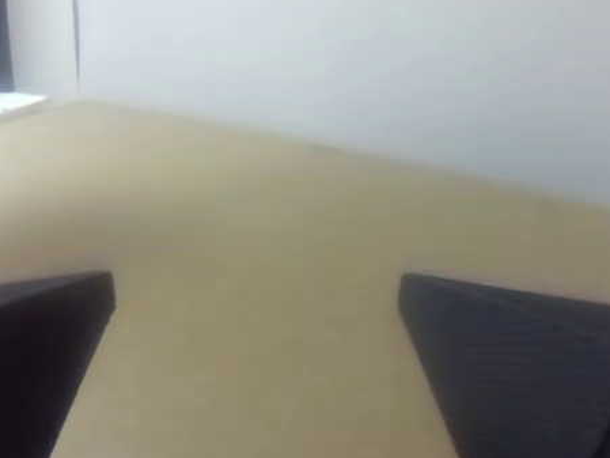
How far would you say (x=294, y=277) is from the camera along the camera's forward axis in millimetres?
361

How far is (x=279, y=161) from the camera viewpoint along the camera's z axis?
589mm

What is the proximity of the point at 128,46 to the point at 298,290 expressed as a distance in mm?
997

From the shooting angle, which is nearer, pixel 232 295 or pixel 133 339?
pixel 133 339

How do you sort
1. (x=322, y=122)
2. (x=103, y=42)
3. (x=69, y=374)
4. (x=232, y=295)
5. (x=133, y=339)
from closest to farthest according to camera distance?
(x=69, y=374), (x=133, y=339), (x=232, y=295), (x=322, y=122), (x=103, y=42)

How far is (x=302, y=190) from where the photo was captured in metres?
0.508

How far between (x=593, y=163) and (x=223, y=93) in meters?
0.741

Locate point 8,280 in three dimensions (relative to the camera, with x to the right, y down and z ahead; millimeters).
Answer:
(-238, 50, 325)

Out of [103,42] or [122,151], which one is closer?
[122,151]

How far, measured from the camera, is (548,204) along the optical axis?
1.598 feet

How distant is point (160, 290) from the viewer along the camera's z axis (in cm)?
33.8

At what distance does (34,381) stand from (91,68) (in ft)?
4.486

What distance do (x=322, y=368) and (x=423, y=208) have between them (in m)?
0.251

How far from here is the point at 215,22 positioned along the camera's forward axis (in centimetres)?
89.9

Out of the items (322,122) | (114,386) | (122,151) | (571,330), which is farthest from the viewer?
(322,122)

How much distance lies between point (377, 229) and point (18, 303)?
0.386 m

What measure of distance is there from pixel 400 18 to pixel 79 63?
1013 millimetres

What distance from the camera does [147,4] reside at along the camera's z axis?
98.5cm

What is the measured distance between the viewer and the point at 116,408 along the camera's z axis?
23.4 cm

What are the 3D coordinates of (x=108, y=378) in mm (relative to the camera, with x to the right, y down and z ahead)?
(-114, 93, 252)

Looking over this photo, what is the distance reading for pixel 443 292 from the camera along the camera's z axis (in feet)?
0.301

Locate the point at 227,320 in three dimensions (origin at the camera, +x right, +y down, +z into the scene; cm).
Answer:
(-5.2, 6.3, 31.2)

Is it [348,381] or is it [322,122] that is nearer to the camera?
[348,381]
